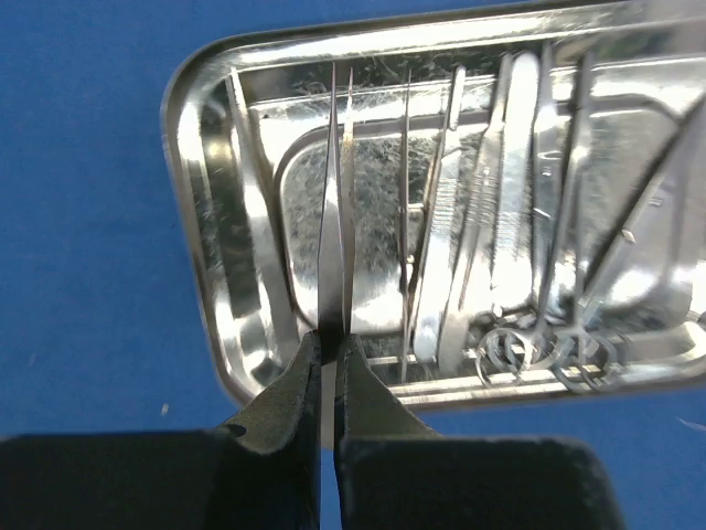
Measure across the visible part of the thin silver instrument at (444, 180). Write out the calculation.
Physical size ≈ 12.6 cm
Endpoints: (425, 361), (457, 67)
Size in the image = √((457 − 425)² + (361 − 67)²) = 296 px
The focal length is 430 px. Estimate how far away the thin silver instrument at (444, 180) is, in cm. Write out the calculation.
Depth = focal length × physical size ÷ size in the image = 430 × 12.6 ÷ 296 = 18.3 cm
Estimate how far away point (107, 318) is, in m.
0.194
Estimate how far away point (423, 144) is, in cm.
17.4
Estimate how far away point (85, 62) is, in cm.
16.5
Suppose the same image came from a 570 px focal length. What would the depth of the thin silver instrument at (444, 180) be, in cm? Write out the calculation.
Depth = focal length × physical size ÷ size in the image = 570 × 12.6 ÷ 296 = 24.3 cm
